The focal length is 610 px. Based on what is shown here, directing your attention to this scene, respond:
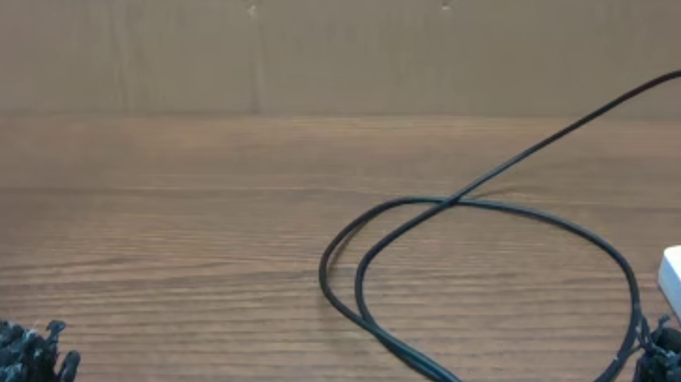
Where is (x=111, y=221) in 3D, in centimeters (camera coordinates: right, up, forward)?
(-17.4, -2.3, 46.8)

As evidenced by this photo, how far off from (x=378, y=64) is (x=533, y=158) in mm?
174

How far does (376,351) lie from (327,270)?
0.076 metres

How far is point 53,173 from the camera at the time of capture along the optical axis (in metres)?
0.539

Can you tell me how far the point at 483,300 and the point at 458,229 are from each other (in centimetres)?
7.5

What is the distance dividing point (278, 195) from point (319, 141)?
97mm

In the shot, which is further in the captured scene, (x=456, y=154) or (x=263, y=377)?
(x=456, y=154)

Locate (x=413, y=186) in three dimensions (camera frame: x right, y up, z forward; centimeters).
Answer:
(6.0, 0.5, 49.4)

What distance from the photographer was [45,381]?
97 mm

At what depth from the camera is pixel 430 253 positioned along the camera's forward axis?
0.420 meters

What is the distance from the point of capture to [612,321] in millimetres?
358

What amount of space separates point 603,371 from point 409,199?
192 mm

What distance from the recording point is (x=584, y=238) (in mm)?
424

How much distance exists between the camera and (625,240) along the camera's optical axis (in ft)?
1.380

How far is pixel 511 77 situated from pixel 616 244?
0.218 meters

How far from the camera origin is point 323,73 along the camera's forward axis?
0.600m

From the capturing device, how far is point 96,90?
2.094 ft

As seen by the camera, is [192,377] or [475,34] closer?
[192,377]

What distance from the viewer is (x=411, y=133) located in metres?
0.574

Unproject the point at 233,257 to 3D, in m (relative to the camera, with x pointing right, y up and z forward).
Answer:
(-0.073, -0.045, 0.425)

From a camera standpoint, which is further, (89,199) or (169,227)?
(89,199)

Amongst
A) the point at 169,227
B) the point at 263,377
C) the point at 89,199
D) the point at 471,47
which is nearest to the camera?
the point at 263,377

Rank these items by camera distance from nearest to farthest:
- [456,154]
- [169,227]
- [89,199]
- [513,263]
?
[513,263] < [169,227] < [89,199] < [456,154]
